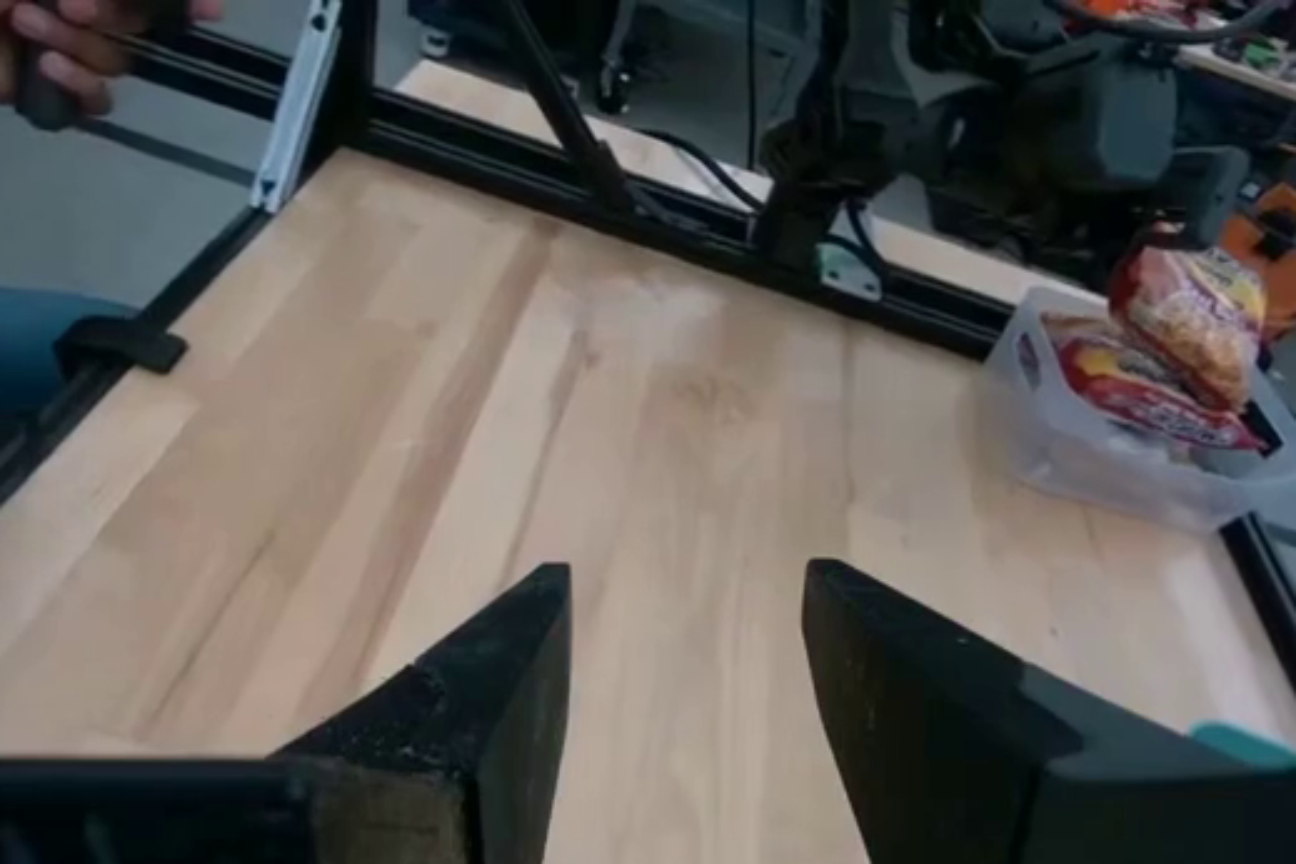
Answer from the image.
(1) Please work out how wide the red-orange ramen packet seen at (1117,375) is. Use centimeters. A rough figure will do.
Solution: 5
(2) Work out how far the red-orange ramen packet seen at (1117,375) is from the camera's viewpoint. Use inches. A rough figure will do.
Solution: 21
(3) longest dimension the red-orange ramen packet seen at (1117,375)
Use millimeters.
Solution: 138
